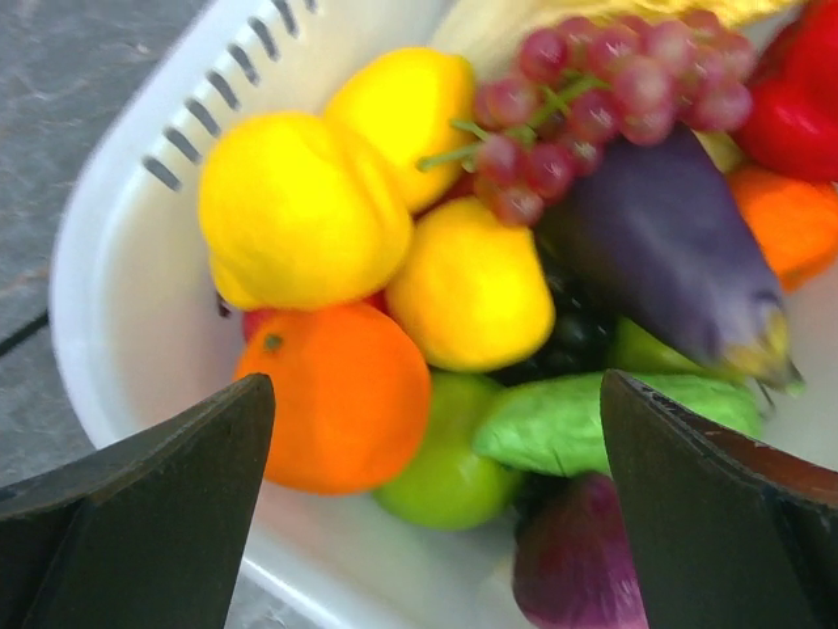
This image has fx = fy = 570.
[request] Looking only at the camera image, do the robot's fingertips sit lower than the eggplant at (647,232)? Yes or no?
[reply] Yes
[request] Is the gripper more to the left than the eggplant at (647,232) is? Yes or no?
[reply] Yes
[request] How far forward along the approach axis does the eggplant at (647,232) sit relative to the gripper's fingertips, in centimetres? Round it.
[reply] ~8 cm
